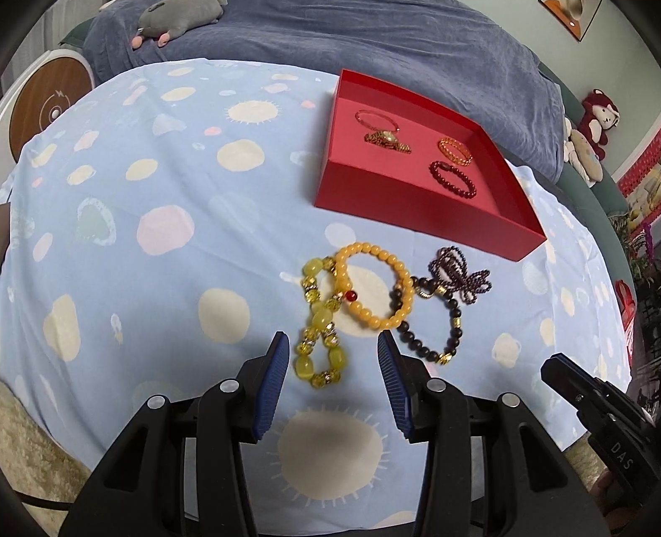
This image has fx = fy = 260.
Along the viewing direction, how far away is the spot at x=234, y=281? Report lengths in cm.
15.6 cm, roughly.
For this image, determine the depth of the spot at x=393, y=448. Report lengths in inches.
It's 5.0 in away.
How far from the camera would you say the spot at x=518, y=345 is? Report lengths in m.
It's about 0.187 m away.
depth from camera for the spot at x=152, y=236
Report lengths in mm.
Maybe 153 mm.
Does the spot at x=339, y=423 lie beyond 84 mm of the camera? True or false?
true
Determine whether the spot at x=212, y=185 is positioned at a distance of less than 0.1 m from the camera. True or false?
false
